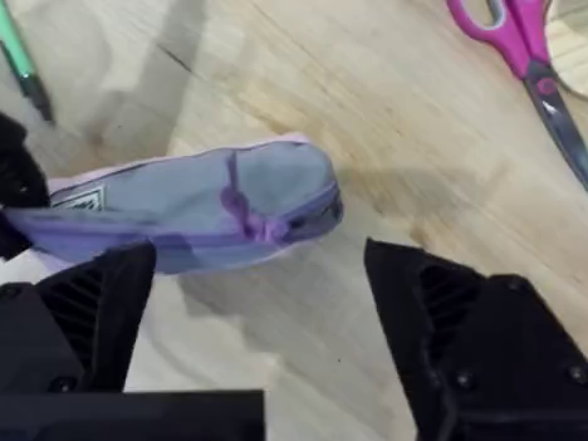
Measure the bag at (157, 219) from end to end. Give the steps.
Physical size ~ 17.6 cm
Opposite edges: (33, 241), (339, 188)
Size in the image = sqrt((339 - 33)**2 + (241 - 188)**2) = 311 px
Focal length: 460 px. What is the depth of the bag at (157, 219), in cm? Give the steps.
Depth = focal length * physical size / size in the image = 460 * 17.6 / 311 = 26.0 cm
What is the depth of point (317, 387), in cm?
35.9
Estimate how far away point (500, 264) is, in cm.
35.2
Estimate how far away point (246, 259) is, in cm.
26.7
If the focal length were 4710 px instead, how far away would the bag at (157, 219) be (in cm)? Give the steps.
Depth = focal length * physical size / size in the image = 4710 * 17.6 / 311 = 266.5 cm
